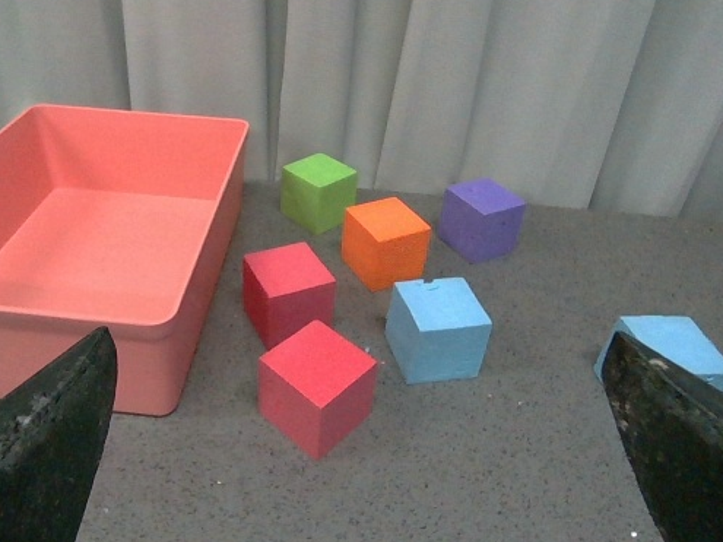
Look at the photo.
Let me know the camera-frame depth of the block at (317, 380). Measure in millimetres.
389 mm
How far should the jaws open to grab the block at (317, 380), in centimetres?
8.5 cm
